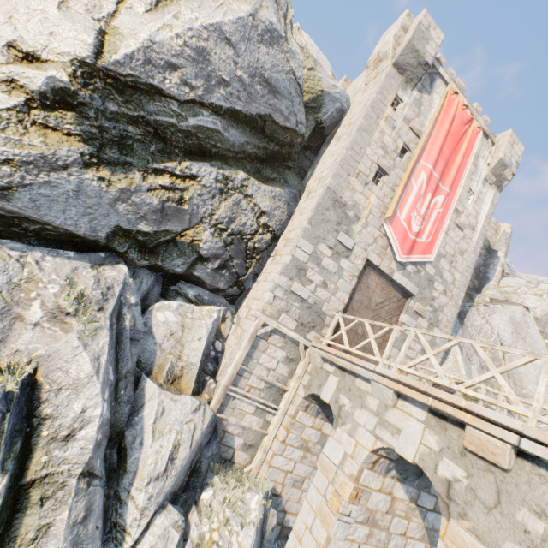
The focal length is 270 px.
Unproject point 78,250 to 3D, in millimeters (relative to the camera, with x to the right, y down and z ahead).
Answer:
(-5503, -662, 7707)

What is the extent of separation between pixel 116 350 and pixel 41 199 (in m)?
3.92

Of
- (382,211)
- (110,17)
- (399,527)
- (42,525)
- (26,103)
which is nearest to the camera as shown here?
(42,525)

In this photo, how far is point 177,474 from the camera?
6.59m

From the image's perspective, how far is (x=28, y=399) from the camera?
5.16 meters

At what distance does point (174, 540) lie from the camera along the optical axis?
6.05m

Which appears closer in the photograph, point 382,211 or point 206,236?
point 206,236

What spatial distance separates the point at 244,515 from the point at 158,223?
810 centimetres

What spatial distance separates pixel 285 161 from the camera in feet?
39.8

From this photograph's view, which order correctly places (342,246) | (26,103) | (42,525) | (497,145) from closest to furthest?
(42,525)
(26,103)
(342,246)
(497,145)

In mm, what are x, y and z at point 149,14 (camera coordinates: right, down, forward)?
(-3474, -7223, 7641)

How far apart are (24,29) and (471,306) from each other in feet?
71.0

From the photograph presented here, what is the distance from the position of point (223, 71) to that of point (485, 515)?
1200 centimetres

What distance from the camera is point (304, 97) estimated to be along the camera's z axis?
1221 cm

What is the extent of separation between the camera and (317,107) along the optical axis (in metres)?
12.2

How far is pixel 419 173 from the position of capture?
39.2 ft

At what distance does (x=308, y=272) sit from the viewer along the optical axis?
984cm

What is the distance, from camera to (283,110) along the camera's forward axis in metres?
10.6

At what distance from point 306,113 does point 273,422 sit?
12.4 m

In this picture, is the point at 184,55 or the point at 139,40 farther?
the point at 184,55

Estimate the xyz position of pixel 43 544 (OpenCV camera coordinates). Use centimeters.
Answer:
(-388, 454, 461)

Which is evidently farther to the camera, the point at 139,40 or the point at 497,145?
the point at 497,145

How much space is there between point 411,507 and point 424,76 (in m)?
15.9
